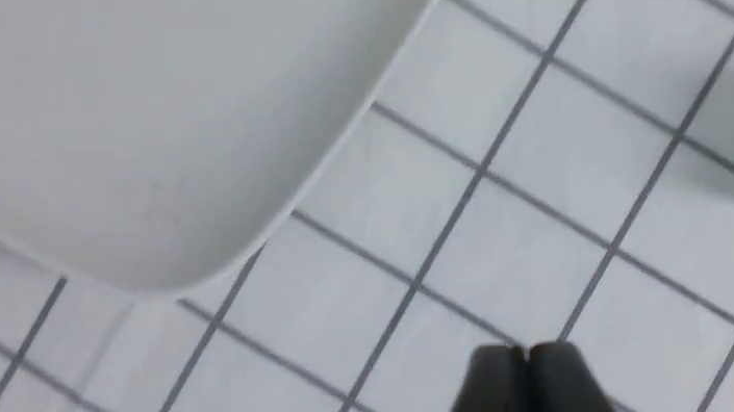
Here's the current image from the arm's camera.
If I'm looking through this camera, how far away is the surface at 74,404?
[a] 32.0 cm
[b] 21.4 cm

a

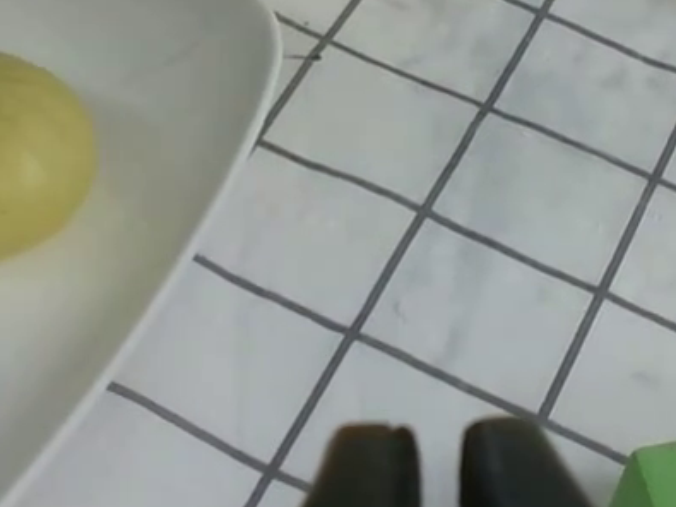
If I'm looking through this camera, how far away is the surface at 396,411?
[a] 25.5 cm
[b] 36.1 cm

b

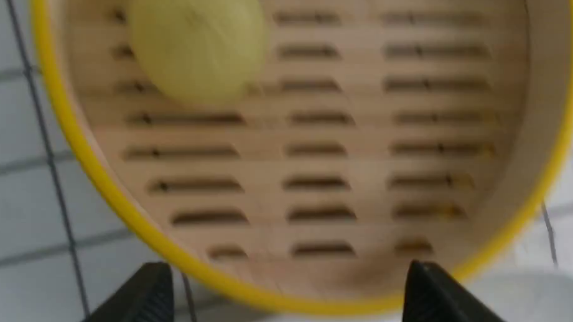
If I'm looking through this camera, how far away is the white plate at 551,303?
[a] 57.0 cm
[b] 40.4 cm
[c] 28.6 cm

c

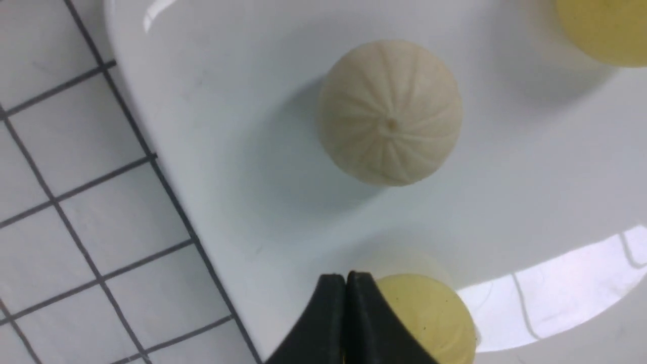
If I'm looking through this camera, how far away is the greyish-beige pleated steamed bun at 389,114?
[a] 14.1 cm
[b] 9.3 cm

a

